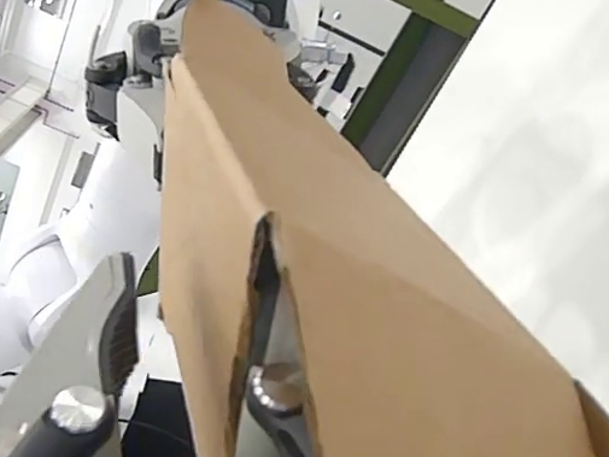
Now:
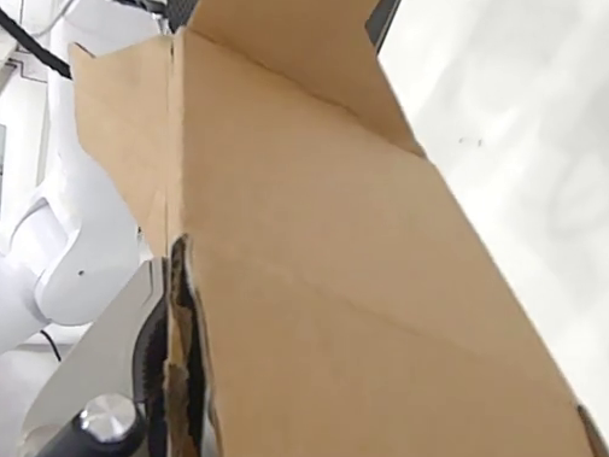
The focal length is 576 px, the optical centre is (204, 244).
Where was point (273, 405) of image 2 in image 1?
moved
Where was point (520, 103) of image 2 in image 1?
[518, 237]
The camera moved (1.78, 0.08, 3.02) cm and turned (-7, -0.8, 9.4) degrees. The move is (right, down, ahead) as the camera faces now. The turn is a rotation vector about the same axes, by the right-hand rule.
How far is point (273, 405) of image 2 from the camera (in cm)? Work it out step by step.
Match in image 1: it moved, so can't triangulate
Estimated depth ~ 7.2 cm
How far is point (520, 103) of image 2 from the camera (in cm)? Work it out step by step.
Match in image 1: (518, 237)
Lens distortion: too large to triangulate
Estimated depth ~ 35.1 cm
